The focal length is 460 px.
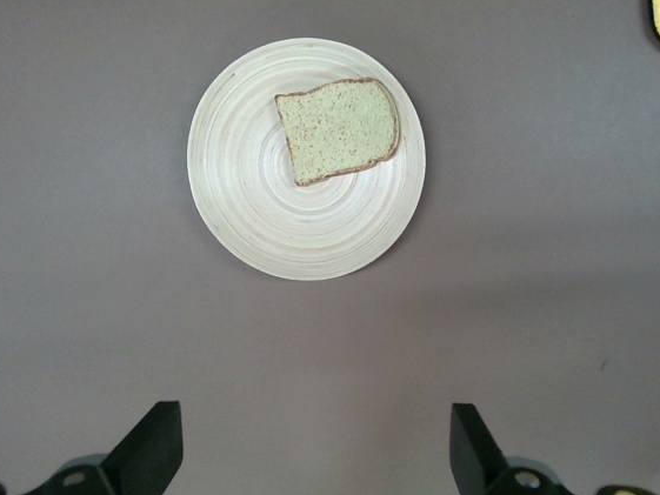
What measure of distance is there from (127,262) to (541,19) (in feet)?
2.097

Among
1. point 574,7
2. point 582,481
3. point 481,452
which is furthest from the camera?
point 582,481

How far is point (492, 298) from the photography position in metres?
0.620

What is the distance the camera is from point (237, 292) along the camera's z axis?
64.3 cm

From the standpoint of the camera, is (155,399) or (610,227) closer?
(610,227)

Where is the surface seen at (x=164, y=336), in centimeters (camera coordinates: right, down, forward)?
(-23.7, 12.8, 65.5)

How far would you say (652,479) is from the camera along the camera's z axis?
63.6 cm

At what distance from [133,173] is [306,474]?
0.497m

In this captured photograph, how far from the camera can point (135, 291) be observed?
0.650 m

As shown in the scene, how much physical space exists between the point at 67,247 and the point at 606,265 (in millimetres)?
746

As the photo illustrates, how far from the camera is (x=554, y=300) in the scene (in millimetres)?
614

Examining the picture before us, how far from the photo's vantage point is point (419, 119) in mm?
601

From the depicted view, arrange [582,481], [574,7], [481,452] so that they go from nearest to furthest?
[481,452] → [574,7] → [582,481]

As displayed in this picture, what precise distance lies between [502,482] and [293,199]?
536 mm

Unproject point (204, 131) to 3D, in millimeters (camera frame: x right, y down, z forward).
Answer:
(-159, -147, 585)

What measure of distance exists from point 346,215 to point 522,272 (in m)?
0.253

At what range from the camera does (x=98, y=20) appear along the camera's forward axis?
23.90 inches

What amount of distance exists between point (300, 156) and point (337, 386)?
1.062 feet

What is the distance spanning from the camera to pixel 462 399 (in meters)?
0.639

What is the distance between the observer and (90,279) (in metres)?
0.651

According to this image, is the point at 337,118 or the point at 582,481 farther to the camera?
the point at 582,481

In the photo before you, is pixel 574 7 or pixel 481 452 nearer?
pixel 481 452

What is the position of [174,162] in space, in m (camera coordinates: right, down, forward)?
(-0.210, -0.115, 0.627)
